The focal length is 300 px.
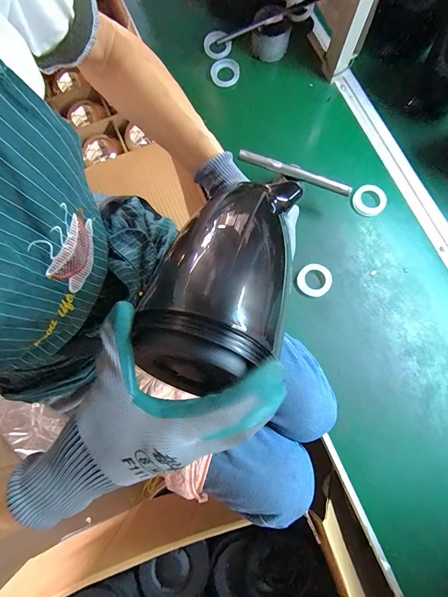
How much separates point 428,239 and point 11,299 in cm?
64.5

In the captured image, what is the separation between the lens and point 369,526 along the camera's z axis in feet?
1.528

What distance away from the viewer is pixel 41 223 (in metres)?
0.262

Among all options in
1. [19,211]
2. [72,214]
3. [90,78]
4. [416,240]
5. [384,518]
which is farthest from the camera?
[416,240]

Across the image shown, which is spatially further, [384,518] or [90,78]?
[384,518]

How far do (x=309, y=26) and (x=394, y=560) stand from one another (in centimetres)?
105.8

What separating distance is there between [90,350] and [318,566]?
1.683 feet

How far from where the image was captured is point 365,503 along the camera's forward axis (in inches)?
18.53

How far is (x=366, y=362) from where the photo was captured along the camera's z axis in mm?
518

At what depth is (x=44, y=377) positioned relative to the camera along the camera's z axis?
16.27 inches

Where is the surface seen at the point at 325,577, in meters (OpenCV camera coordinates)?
(0.165, 0.452, 0.489)

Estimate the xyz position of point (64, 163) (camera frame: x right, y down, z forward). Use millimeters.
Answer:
(-137, -116, 259)

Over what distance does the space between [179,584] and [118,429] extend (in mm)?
512

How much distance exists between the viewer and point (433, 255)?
550 millimetres

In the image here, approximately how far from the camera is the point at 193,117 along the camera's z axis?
34.9 centimetres

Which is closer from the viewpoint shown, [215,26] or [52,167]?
[52,167]

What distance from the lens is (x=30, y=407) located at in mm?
1222

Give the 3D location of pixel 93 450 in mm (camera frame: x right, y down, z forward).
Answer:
(-86, 101, 200)

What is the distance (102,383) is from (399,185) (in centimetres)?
62.0

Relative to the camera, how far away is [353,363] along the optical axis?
517 millimetres

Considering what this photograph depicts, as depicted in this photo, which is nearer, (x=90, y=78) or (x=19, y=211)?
(x=19, y=211)

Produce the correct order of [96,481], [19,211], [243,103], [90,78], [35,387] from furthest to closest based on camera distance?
1. [243,103]
2. [35,387]
3. [90,78]
4. [19,211]
5. [96,481]

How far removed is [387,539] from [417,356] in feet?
0.945
